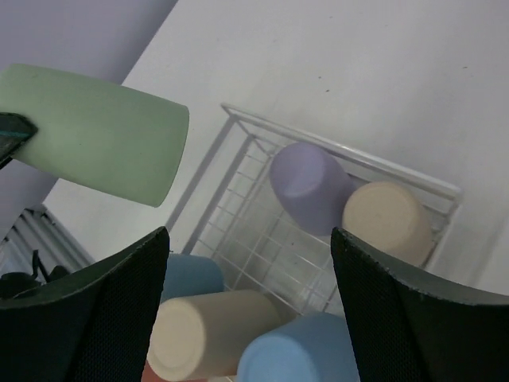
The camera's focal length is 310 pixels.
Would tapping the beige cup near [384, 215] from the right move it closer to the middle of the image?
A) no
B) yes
B) yes
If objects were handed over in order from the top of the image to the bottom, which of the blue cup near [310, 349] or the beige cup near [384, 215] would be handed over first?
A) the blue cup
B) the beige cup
B) the beige cup
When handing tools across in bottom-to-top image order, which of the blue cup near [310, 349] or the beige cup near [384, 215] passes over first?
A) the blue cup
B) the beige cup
A) the blue cup
